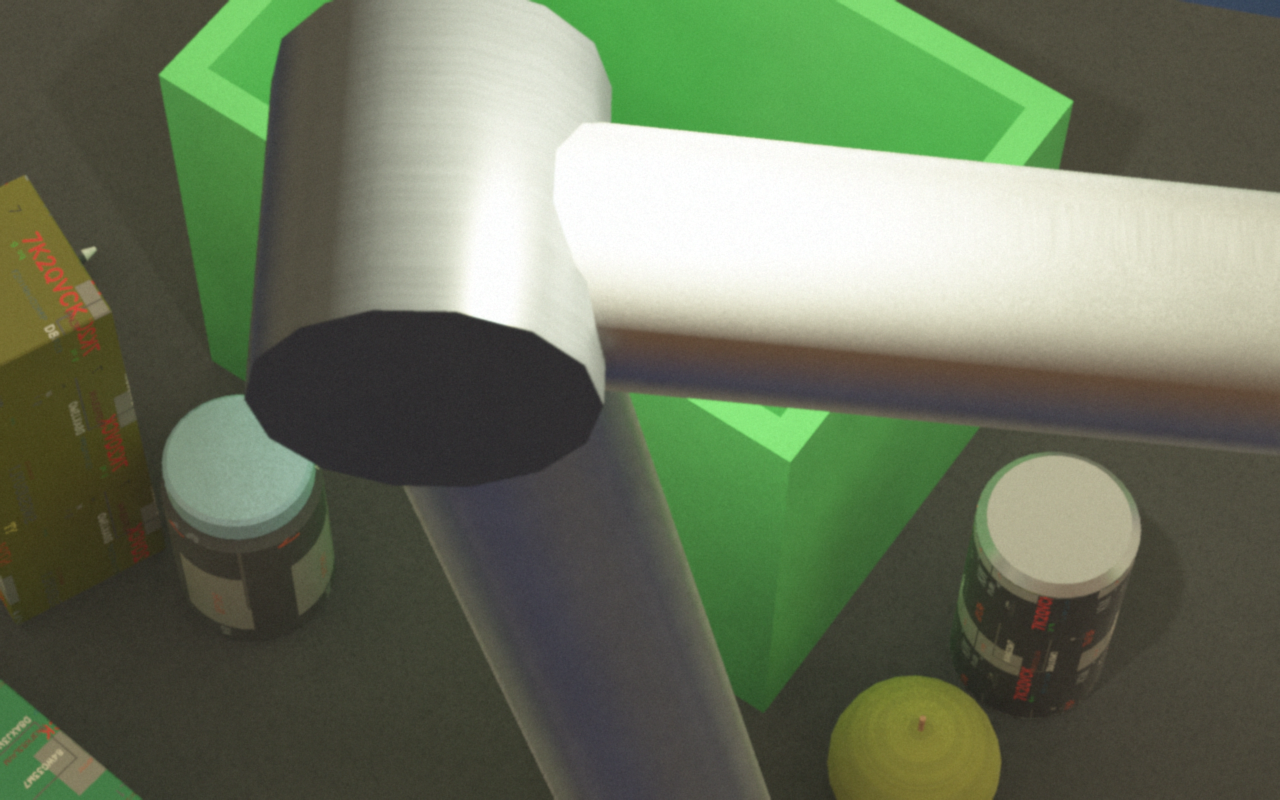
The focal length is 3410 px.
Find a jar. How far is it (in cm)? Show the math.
Pixel: (245, 523)
Edge pixels: (170, 534), (325, 499)
Apparent size = √((325 − 170)² + (534 − 499)²) = 159 px
True size ≈ 6.5 cm
Depth = focal length × true size ÷ apparent size = 3410 × 6.5 ÷ 159 = 139.4 cm
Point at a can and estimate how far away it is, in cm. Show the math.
Pixel: (1043, 583)
Edge pixels: (965, 562), (1119, 608)
Apparent size = √((1119 − 965)² + (608 − 562)²) = 161 px
True size ≈ 6.5 cm
Depth = focal length × true size ÷ apparent size = 3410 × 6.5 ÷ 161 = 137.7 cm
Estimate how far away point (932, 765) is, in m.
1.371
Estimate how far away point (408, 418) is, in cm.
80.9
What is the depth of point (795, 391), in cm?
81.8
